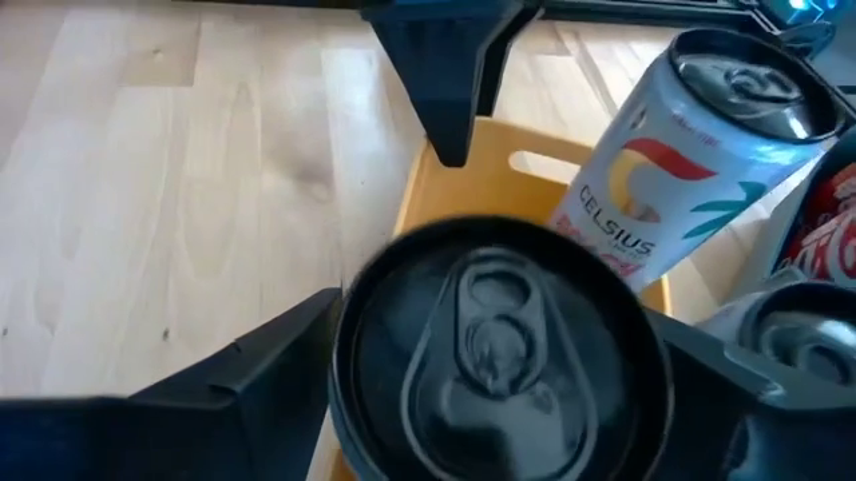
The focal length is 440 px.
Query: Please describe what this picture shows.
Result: A dark gripper is positioned around a black-topped beverage can above an orange-yellow container on a light wooden surface, with further cans on the right.
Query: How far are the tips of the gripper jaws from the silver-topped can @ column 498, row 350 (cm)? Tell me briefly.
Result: 2.7cm from the fingertips.
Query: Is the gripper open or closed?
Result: Open, around a can
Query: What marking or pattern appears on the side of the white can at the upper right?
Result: It bears the word "CELSIUS" along with a red and orange emblem and a green palm tree design.
